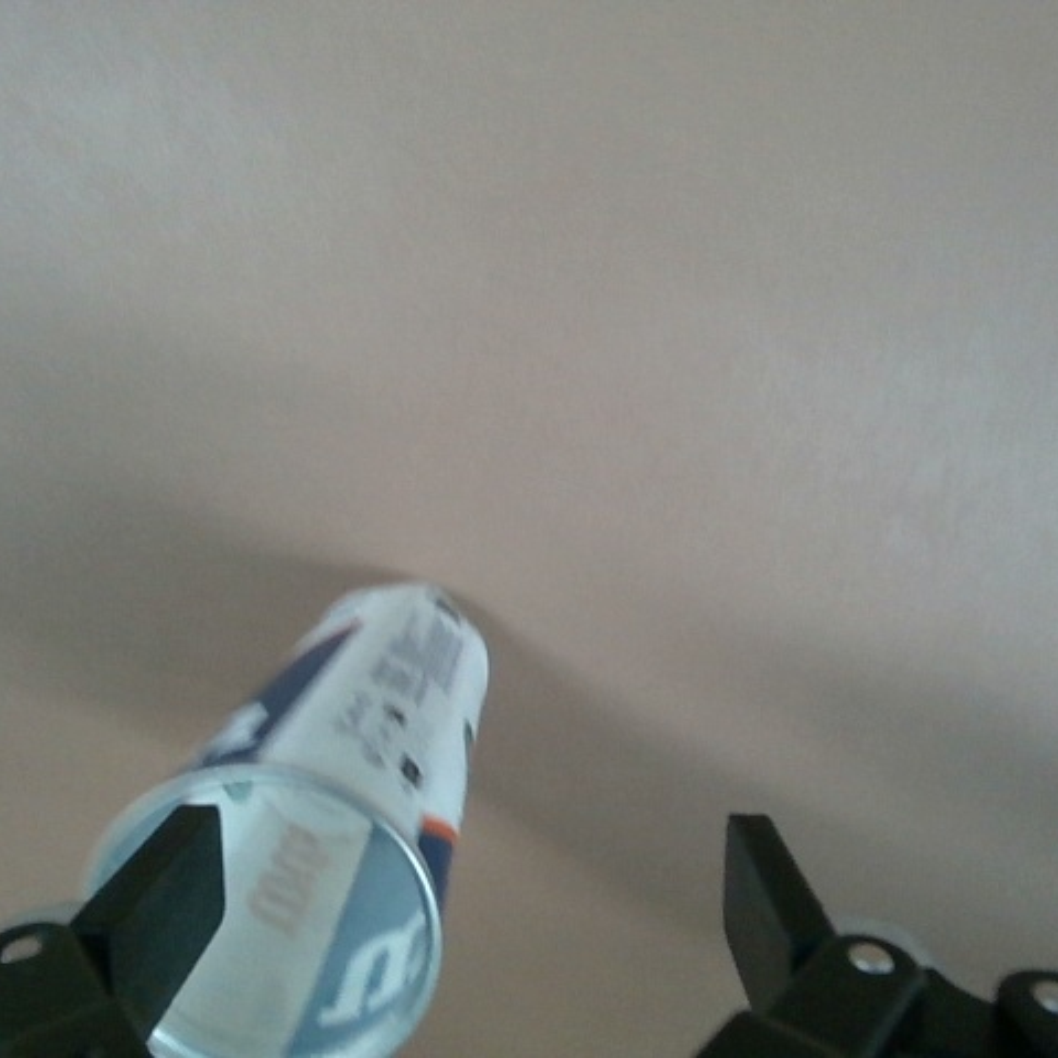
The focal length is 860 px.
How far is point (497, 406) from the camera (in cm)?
36.4
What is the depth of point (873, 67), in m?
0.342
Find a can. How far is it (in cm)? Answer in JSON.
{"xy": [333, 781], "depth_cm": 18.1}
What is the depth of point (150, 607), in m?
0.377
